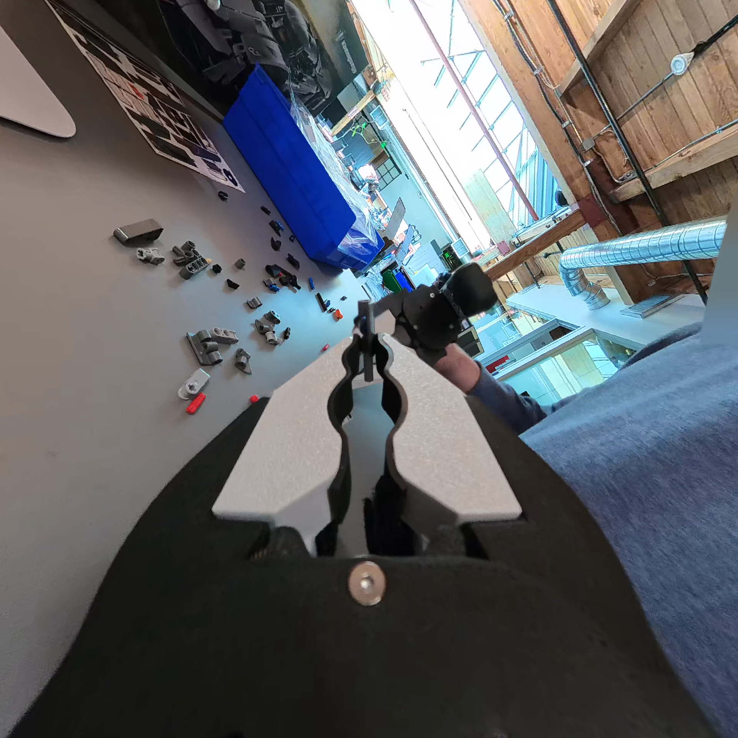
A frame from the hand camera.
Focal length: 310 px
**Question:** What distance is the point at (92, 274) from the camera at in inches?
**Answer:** 6.7 in

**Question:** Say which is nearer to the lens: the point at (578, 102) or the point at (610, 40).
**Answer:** the point at (610, 40)

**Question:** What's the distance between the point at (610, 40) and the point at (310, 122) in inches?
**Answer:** 157.0 in

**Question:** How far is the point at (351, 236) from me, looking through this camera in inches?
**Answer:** 23.3 in

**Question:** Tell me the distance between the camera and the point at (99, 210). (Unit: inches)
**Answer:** 7.8 in

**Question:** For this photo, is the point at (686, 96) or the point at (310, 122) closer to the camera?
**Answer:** the point at (310, 122)

